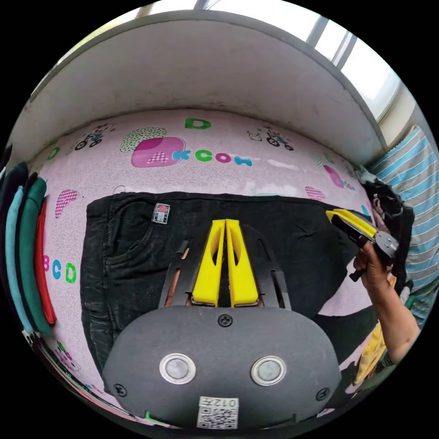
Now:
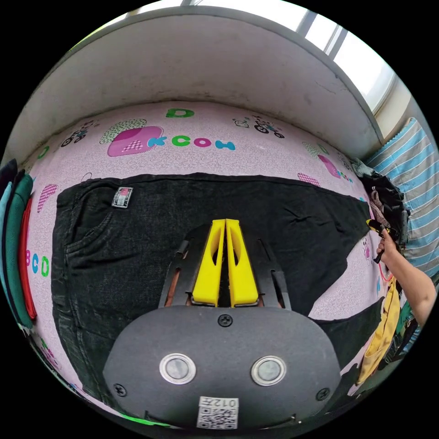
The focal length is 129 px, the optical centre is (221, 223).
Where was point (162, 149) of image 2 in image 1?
[187, 163]
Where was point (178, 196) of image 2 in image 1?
[210, 212]
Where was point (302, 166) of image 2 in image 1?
[309, 179]
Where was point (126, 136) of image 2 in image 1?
[149, 145]
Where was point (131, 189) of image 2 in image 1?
[168, 206]
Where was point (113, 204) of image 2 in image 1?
[153, 220]
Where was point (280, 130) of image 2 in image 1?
[289, 141]
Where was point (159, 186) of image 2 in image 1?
[193, 203]
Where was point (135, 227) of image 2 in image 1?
[177, 239]
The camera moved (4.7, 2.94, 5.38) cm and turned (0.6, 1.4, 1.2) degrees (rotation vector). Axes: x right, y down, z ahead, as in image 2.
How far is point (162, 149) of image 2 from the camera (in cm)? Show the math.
In image 1: (187, 163)
Lens distortion: too large to triangulate
Estimated depth ≈ 28.4 cm
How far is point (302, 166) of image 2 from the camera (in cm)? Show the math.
In image 1: (309, 179)
Lens distortion: too large to triangulate
Estimated depth ≈ 40.0 cm
